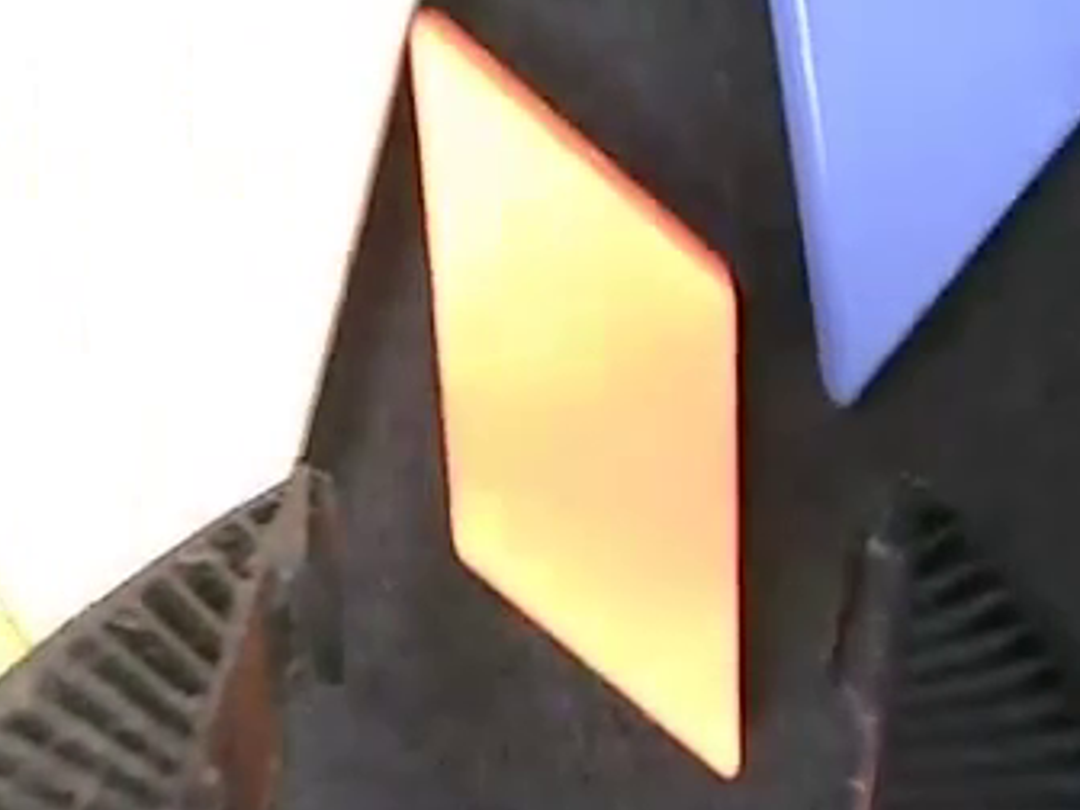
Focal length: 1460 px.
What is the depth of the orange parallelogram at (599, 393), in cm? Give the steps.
Actual size ~ 2.7 cm
Opposite edges: (442, 407), (736, 381)
Size in the image = sqrt((736 - 442)**2 + (407 - 381)**2) = 295 px
Depth = focal length * actual size / size in the image = 1460 * 2.7 / 295 = 13.4 cm
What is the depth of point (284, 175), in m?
0.13
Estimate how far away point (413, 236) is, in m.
0.13
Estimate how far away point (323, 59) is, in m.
0.12
